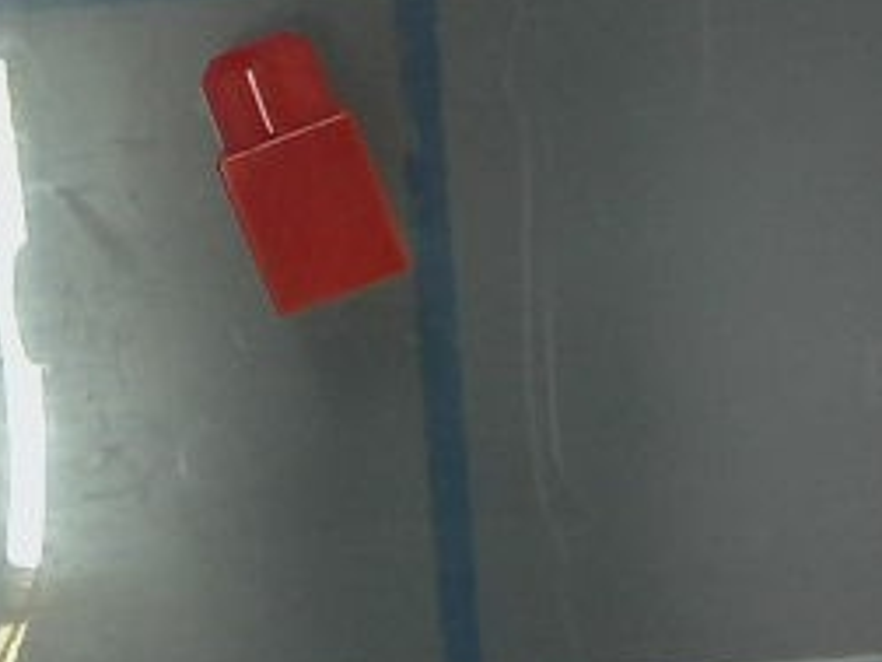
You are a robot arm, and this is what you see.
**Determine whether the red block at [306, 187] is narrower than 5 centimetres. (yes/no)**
Yes.

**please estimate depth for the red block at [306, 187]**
34.8 centimetres or so.

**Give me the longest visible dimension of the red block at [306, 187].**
Somewhere around 5.8 centimetres.

